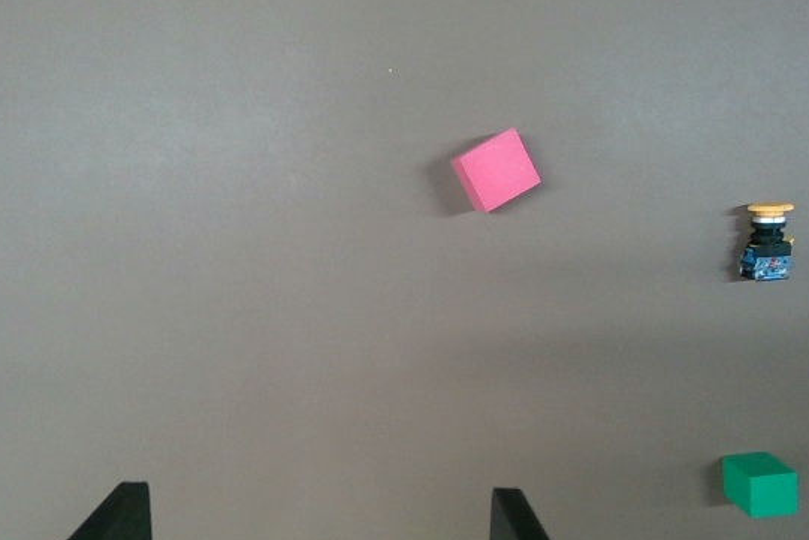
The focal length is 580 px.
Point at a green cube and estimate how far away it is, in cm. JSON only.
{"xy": [760, 482], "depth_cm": 61.5}
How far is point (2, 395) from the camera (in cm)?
67.7
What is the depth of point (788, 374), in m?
0.644
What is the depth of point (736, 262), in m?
0.623
